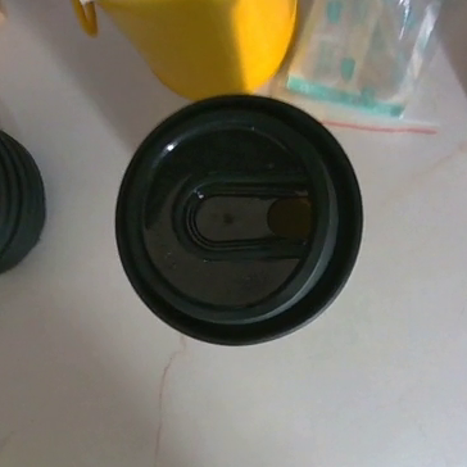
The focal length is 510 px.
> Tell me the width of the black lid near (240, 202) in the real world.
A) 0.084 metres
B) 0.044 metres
A)
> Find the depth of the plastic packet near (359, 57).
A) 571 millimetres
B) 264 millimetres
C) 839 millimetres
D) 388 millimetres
B)
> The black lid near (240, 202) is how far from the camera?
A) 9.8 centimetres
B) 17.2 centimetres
B)
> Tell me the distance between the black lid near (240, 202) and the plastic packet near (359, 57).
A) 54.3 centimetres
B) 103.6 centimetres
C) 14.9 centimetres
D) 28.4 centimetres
C)
